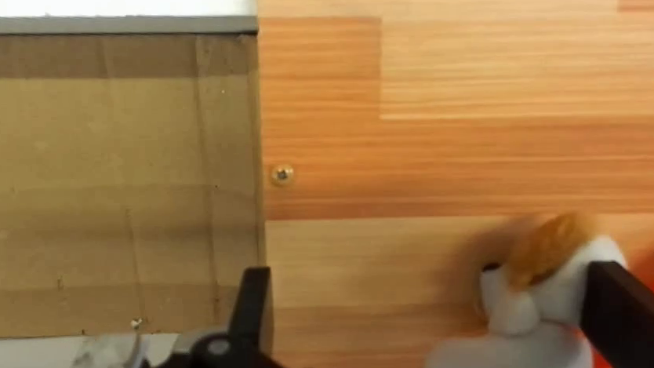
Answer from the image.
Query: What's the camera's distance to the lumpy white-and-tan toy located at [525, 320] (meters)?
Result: 0.167 meters
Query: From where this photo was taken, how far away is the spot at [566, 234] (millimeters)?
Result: 171 millimeters
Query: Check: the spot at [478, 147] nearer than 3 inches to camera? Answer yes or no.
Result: no
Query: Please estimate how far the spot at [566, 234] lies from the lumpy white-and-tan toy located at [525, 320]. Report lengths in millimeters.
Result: 29 millimeters
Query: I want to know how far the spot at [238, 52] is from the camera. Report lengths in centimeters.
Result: 26.0 centimeters
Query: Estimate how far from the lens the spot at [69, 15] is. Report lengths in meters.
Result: 0.191 meters
